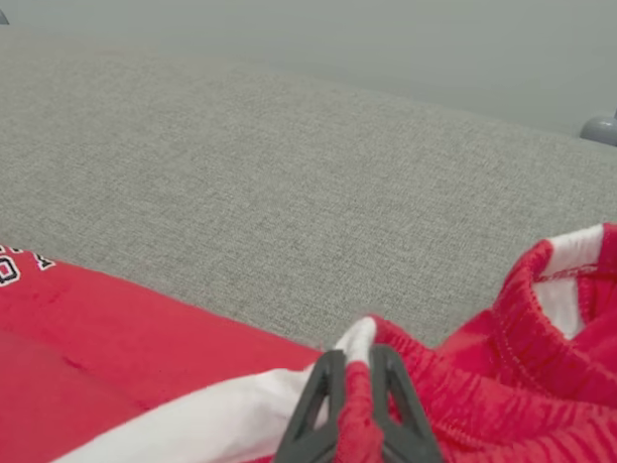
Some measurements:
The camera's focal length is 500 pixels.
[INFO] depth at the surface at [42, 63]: 39.5 cm
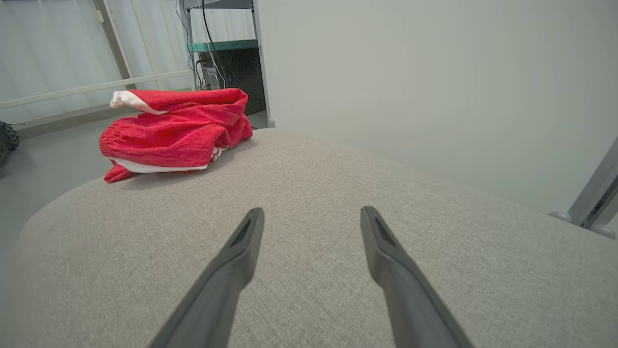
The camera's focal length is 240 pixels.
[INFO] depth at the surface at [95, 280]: 20.8 cm
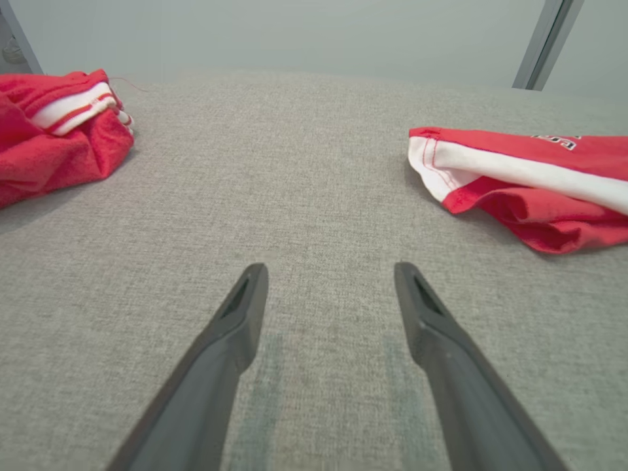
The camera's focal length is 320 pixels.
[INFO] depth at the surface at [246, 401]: 11.5 cm
